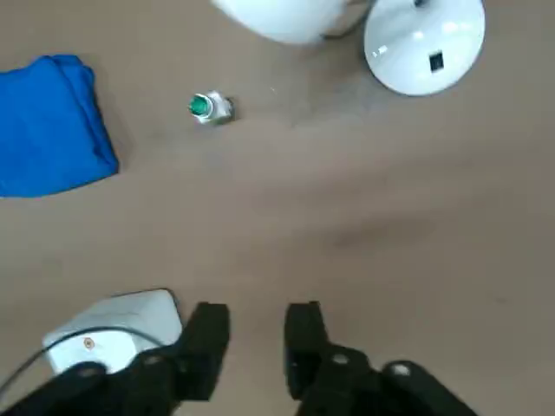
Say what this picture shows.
A robot gripper is above a brown surface with a blue cloth, a small green-topped metal piece and several white objects spread around it.
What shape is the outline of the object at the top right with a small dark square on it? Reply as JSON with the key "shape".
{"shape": "round"}
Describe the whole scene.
A brown surface holds a folded blue cloth on the left, a small silver piece with a green top beside it, and two glossy white objects along the top edge. At the bottom left is a white box with rounded corners and a dark cable in front of it. Two black gripper fingers reach in from the bottom.
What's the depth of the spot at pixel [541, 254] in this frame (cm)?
around 46.2 cm
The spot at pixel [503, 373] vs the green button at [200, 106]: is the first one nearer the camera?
no
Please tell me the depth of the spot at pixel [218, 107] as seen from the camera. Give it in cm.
around 41.8 cm
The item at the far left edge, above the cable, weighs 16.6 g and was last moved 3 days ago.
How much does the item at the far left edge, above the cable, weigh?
It weighs 16.6 g.
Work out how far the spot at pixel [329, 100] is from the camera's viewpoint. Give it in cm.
around 44.9 cm
